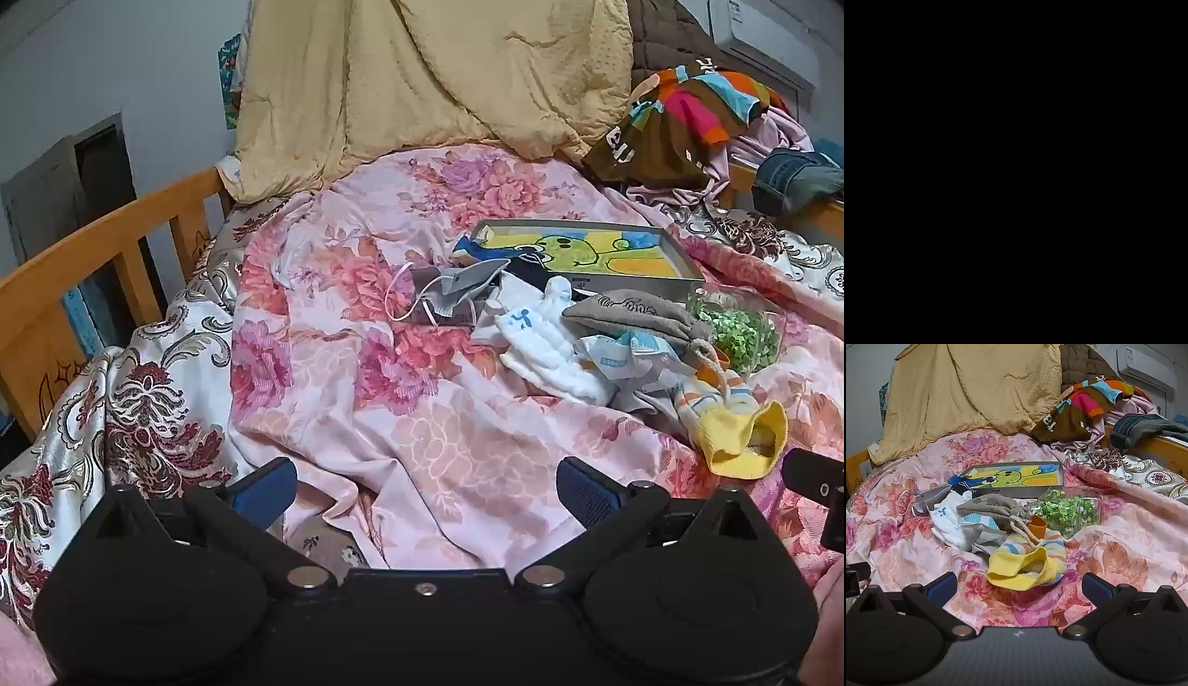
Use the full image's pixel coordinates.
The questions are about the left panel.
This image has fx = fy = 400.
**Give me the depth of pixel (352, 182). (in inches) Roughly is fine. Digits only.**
35

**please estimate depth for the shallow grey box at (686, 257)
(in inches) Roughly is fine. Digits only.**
21

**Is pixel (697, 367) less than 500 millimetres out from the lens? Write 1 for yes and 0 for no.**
1

